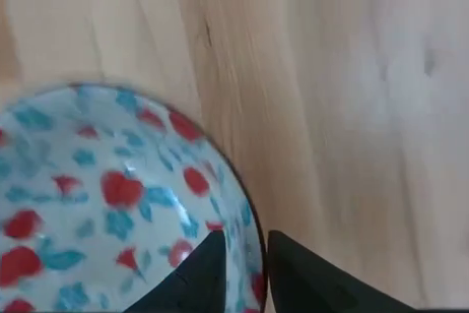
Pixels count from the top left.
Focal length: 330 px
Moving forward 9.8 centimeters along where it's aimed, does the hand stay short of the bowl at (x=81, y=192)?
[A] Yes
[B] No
[B]
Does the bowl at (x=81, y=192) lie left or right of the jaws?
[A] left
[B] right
[A]
